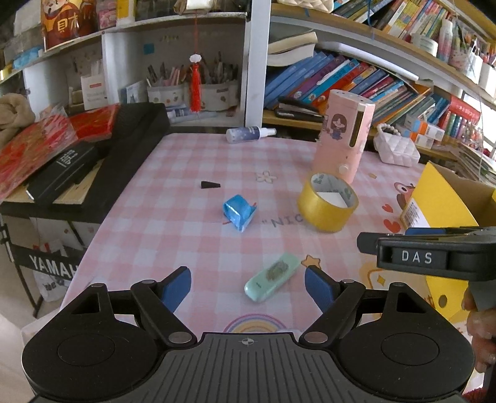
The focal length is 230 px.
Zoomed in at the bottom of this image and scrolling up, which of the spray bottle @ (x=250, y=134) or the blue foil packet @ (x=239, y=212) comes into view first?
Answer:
The blue foil packet.
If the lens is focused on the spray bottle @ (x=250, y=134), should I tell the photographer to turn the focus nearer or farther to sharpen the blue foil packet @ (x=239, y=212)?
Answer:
Nearer.
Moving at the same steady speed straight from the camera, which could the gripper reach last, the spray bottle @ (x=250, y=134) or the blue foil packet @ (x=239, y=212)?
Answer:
The spray bottle.
